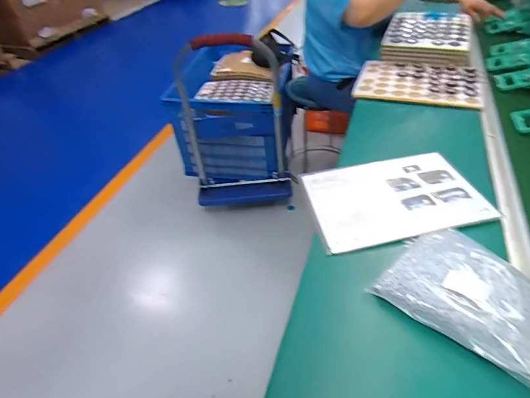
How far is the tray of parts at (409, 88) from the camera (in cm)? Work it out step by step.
Endpoints: (356, 78), (482, 89)
Actual span ≈ 34.8 cm
Span in pixels = √((482 - 356)² + (89 - 78)²) = 126 px
Focal length ≈ 360 px
Distance from the camera = focal length · actual span / span in pixels = 360 · 34.8 / 126 = 99.4 cm
